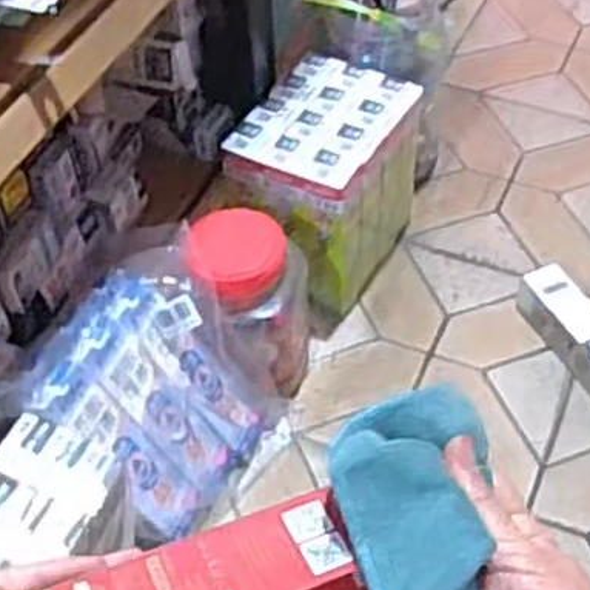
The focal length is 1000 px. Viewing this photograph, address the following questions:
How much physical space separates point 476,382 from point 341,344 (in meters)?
0.146

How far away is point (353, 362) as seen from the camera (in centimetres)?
102.1

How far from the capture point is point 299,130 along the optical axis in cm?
98.6

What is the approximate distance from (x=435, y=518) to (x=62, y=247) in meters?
0.607

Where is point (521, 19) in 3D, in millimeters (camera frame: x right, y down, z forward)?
(316, -382, 1414)

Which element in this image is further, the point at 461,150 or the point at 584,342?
the point at 461,150

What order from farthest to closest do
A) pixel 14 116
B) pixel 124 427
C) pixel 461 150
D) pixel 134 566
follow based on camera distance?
pixel 461 150
pixel 124 427
pixel 14 116
pixel 134 566

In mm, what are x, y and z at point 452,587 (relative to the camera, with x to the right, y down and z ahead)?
(57, 106, 353)

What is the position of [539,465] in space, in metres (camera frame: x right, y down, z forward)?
(0.232, 0.162, 0.927)

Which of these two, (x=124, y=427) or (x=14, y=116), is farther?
(x=124, y=427)

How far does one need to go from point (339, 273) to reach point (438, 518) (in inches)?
26.43

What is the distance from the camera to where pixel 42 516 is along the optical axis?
0.701 m

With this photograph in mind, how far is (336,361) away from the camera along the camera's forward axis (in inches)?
40.25

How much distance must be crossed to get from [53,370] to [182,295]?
0.135 m

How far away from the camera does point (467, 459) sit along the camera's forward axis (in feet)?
1.291

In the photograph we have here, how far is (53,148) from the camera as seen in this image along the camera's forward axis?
0.892m

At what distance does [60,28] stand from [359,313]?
17.43 inches

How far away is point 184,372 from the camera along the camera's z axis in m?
0.899

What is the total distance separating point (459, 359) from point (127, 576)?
68.4 cm

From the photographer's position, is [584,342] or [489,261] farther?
[489,261]

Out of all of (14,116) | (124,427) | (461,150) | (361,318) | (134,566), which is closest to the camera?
(134,566)

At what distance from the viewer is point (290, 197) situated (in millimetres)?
959

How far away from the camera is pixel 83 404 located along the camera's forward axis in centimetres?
81.4
